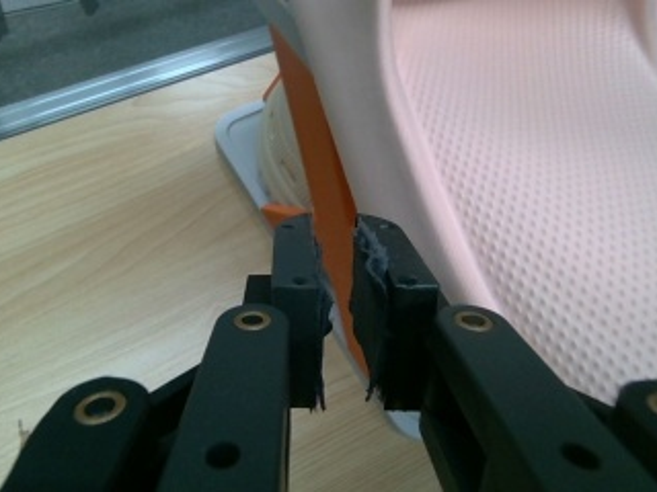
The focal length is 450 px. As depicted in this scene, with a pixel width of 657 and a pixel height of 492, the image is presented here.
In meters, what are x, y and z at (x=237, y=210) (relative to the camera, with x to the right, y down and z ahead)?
(-0.064, -0.025, 0.308)

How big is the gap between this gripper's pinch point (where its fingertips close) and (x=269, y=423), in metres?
0.062

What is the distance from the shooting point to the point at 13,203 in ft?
0.932

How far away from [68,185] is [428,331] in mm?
299

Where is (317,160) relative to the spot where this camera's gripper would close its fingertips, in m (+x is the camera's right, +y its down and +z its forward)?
(-0.005, -0.037, 0.070)

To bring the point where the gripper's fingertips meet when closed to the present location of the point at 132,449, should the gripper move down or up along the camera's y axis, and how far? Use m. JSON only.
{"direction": "down", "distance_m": 0.023}

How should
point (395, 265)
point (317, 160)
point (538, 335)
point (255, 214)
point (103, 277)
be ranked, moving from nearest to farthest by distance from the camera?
point (395, 265) < point (538, 335) < point (317, 160) < point (103, 277) < point (255, 214)

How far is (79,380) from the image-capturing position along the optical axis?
9.70 inches

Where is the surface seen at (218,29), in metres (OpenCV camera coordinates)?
(-0.320, -0.628, 1.263)

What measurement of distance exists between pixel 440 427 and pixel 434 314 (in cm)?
1.9

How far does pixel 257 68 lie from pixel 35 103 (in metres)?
0.999

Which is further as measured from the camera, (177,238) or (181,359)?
(177,238)

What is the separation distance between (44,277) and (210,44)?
3.757 ft

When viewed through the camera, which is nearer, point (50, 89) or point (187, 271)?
point (187, 271)

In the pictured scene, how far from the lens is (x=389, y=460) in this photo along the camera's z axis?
0.843 feet

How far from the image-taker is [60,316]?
0.259 metres

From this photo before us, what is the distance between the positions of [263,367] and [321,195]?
0.133 meters

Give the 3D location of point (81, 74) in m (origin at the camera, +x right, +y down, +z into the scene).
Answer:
(-0.655, -0.454, 1.121)

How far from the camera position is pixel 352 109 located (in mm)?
124

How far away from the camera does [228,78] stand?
357 mm

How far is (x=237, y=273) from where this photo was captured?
11.35 inches

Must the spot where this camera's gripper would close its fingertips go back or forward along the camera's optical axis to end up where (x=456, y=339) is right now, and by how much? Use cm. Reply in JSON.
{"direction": "back", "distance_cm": 4.0}

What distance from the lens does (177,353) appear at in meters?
0.262

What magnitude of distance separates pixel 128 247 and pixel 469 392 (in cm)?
26.8

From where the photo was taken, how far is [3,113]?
103.5 cm

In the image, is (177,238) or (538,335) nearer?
(538,335)

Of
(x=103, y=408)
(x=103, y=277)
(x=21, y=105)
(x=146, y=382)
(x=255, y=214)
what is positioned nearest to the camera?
(x=103, y=408)
